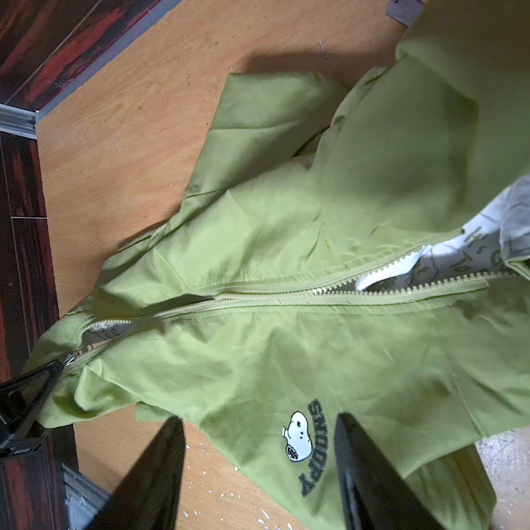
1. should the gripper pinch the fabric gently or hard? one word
gently
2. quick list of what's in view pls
green zip-up jacket, black gripper fingers, black clamp-like tool at left
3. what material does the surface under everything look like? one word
wood
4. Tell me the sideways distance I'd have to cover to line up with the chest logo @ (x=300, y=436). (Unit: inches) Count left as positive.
-1.5
